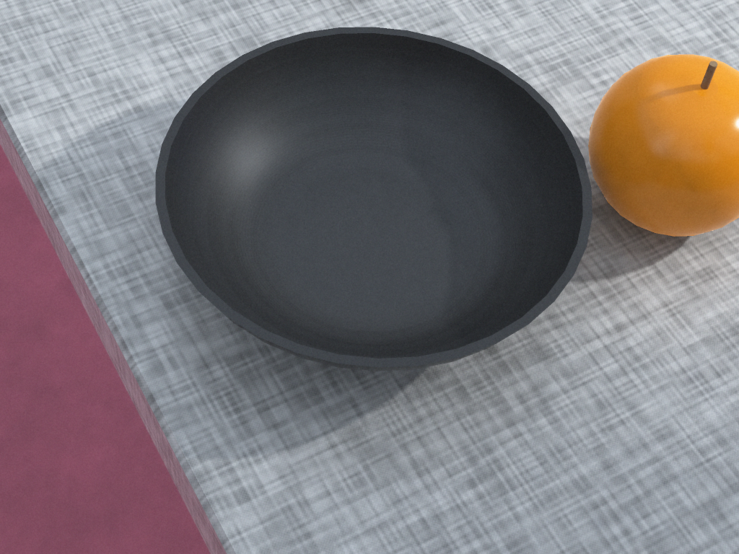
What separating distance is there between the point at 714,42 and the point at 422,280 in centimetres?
16.8

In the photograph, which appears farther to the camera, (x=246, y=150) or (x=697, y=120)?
(x=246, y=150)

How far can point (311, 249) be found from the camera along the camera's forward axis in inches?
16.71

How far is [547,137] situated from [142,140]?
0.140m

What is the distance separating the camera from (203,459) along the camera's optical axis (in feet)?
1.254

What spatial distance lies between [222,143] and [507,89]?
0.319 feet

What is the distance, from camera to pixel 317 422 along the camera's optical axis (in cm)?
39.2

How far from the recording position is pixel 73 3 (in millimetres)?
489

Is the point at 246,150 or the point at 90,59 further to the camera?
the point at 90,59

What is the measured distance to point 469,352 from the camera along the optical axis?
14.57 inches

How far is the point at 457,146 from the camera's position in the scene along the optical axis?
446mm

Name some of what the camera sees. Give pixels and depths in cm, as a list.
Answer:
- bowl (373,198): 43.9 cm

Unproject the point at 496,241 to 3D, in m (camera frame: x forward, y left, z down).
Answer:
(0.428, -0.042, -0.012)

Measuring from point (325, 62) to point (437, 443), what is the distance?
0.460 feet

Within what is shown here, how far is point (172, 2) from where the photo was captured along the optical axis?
49.3 centimetres

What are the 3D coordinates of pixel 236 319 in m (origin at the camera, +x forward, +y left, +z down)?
(0.371, 0.038, 0.012)

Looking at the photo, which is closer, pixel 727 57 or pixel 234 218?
pixel 234 218

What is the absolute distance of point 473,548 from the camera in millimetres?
371
